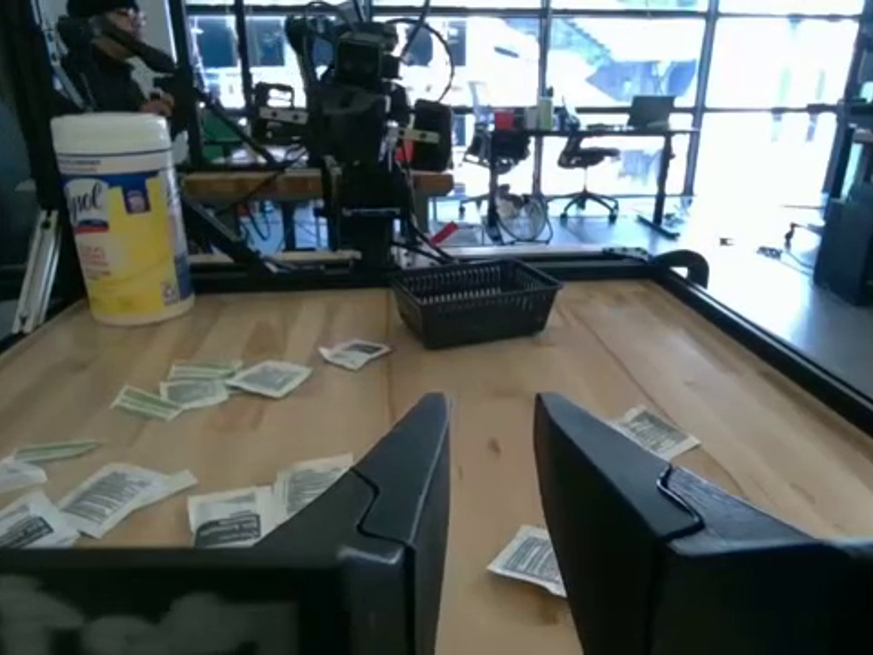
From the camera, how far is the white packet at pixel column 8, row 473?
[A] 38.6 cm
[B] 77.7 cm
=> [A] 38.6 cm
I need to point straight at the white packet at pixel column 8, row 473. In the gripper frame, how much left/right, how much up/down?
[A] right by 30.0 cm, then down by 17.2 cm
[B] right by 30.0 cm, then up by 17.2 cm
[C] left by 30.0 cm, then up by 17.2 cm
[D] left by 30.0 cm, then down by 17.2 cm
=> [D] left by 30.0 cm, then down by 17.2 cm
